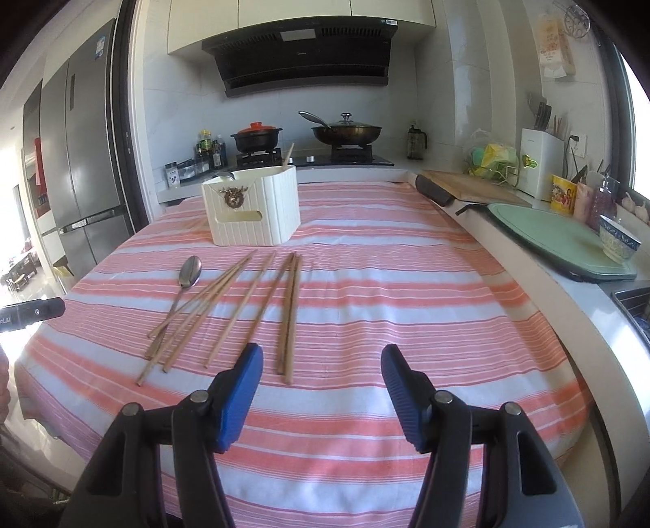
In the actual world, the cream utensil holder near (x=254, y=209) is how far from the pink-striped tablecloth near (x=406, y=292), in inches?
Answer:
10.7 in
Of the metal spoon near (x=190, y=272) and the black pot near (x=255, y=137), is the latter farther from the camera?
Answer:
yes
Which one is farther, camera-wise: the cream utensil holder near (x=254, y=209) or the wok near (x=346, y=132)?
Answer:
the wok
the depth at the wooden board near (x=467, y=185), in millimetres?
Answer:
520 mm
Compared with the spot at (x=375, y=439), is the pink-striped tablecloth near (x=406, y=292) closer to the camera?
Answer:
no
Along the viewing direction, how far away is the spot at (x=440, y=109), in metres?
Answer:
0.834 m
